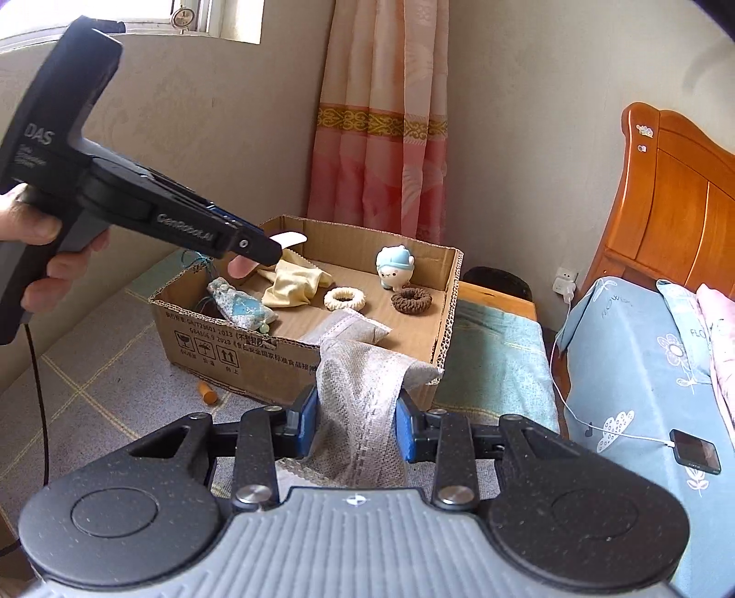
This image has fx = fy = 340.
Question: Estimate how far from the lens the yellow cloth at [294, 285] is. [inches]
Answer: 14 inches

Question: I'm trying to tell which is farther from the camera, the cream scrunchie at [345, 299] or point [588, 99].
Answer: point [588, 99]

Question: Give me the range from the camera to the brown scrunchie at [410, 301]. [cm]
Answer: 38 centimeters

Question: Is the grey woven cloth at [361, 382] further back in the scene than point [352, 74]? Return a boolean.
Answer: false

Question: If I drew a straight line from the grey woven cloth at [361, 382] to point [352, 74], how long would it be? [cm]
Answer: 83 centimeters

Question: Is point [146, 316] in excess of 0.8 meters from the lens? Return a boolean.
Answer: false

